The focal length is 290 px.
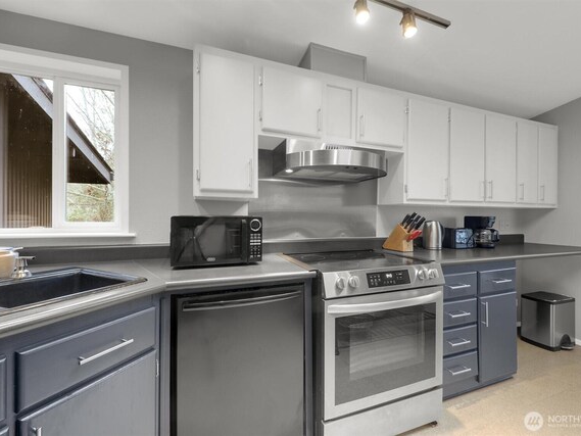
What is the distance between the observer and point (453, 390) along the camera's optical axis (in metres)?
1.92

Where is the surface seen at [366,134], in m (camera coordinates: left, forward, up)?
(-0.53, 2.03, 0.59)

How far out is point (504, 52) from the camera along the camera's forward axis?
216 centimetres

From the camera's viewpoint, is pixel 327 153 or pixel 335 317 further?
pixel 327 153

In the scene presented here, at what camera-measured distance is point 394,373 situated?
1592mm

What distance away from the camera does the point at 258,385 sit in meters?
1.35

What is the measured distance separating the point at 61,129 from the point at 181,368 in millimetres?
1575

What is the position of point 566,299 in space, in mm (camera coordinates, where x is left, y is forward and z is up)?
(-2588, 2702, -766)

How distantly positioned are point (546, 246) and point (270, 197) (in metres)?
2.83

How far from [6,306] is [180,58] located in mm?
1651

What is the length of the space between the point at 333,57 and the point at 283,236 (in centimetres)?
131

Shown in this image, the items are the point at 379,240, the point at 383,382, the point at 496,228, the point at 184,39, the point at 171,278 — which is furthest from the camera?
the point at 496,228

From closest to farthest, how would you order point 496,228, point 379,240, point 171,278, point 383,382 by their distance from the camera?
point 171,278, point 383,382, point 379,240, point 496,228

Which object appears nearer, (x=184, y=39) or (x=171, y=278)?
(x=171, y=278)

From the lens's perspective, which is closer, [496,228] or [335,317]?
[335,317]

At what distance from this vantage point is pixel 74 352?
881mm

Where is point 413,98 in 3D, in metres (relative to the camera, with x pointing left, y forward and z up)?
(-0.94, 2.21, 0.92)

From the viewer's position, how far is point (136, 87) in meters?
1.81

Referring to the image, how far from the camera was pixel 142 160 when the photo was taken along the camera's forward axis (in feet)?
5.99

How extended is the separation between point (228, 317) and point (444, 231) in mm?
2216

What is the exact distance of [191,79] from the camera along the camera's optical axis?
1.94 m

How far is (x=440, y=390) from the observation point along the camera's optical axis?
5.55ft

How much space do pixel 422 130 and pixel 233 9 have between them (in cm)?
156
